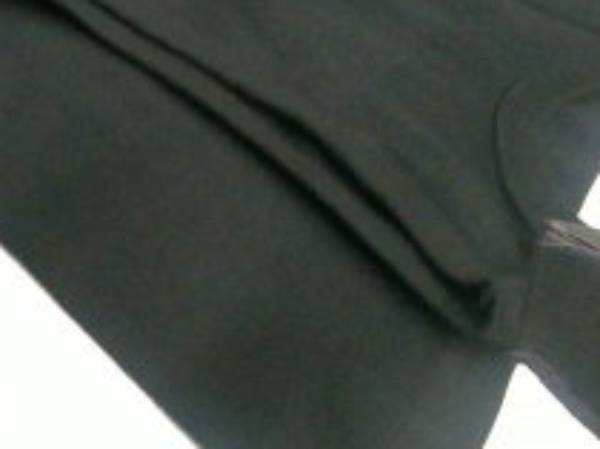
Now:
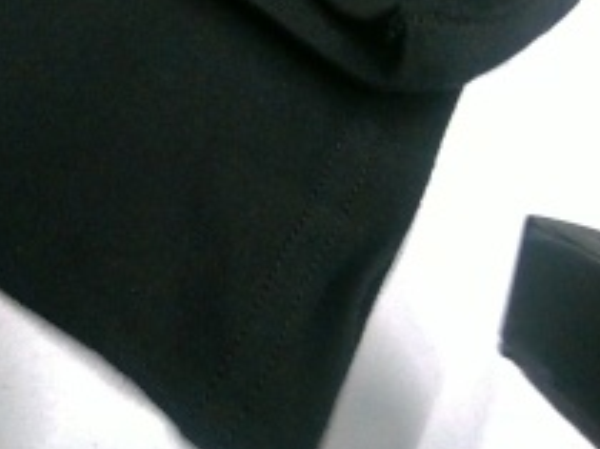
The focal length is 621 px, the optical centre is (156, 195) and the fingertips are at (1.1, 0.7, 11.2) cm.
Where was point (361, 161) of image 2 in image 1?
[450, 387]
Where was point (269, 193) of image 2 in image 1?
[383, 399]
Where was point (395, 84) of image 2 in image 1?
[482, 336]
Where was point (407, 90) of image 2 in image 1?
[489, 341]
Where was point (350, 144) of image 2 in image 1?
[443, 372]
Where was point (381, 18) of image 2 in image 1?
[475, 285]
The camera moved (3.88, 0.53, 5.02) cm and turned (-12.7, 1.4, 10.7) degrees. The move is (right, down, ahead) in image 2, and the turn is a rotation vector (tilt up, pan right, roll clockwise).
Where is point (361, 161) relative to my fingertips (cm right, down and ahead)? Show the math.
Same point in image 1: (450, 387)
Lens distortion: small
Corrected for the turn = (450, 387) rotated by (12.7, -1.4, -10.7) degrees = (439, 190)
Disparity in x = 439 - 361 = 78 px
Pixels from centre = 439 - 156 = 283 px
Depth = (focal length * move right - pixels from centre * move ahead) / disparity = (621 * 3.88 - 283 * 5.02) / 78 = (2409.48 - 1420.66) / 78 = 988.82 / 78 = 12.7 cm
Right of the camera = (x - centre x) * depth / focal length = (361 - 156) * 12.7 / 621 = 4.2 cm
Down from the camera = (y - centre y) * depth / focal length = (161 - 195) * 12.7 / 621 = -0.7 cm
From the fingertips = (right, down, depth) - fingertips = (4.2, -0.7, 12.7) - (1.1, 0.7, 11.2) = (3.1, -1.4, 1.5) cm
Is that point where the fingertips would close? no
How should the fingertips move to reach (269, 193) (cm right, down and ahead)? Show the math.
Same point in image 1: (383, 399)
Lens distortion: small
Corrected for the turn = (383, 399) rotated by (12.7, -1.4, -10.7) degrees = (377, 213)
Disparity in x = 377 - 269 = 108 px
Pixels from centre = 377 - 156 = 221 px
Depth = (focal length * move right - pixels from centre * move ahead) / disparity = (621 * 3.88 - 221 * 5.02) / 108 = (2409.48 - 1109.42) / 108 = 1300.06 / 108 = 12.0 cm
Right of the camera = (x - centre x) * depth / focal length = (269 - 156) * 12.0 / 621 = 2.2 cm
Down from the camera = (y - centre y) * depth / focal length = (193 - 195) * 12.0 / 621 = 0.0 cm
From the fingertips = (right, down, depth) - fingertips = (2.2, 0.0, 12.0) - (1.1, 0.7, 11.2) = (1.1, -0.7, 0.8) cm
Is that point where the fingertips would close? maybe
